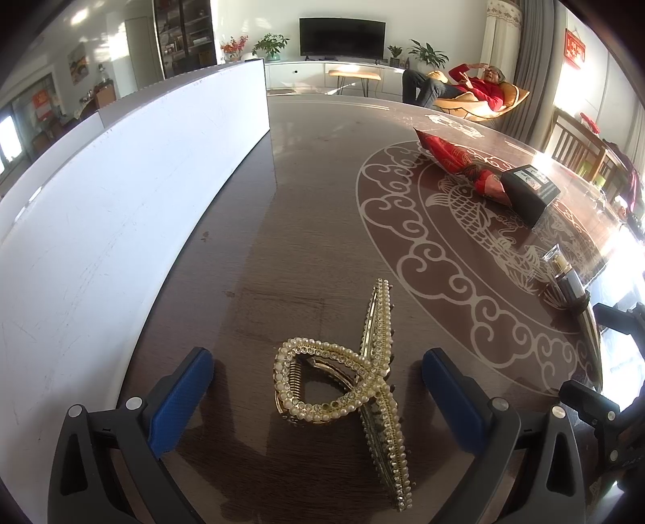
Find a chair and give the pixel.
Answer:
(512, 95)

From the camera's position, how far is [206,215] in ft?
0.583

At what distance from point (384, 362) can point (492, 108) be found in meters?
2.143

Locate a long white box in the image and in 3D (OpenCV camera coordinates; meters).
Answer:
(121, 210), at (-0.097, -0.035, 0.092)

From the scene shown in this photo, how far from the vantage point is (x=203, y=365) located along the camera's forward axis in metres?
0.099

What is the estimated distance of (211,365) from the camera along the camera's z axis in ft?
0.349

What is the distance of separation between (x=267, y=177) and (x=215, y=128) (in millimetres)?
65

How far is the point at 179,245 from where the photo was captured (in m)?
0.151

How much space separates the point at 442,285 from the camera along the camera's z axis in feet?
0.457

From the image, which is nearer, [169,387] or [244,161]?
[169,387]

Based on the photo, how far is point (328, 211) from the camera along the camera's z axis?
0.583 ft

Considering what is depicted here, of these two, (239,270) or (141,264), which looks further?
(239,270)

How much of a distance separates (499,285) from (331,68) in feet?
9.050

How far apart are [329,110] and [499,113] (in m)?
1.981

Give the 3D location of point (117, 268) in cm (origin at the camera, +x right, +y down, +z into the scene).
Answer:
(-10.1, -0.6, 9.6)

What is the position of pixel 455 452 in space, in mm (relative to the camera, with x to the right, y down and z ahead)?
(68, 84, 85)

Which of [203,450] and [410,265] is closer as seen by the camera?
[203,450]

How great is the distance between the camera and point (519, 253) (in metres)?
0.157

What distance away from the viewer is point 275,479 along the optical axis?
3.24 inches
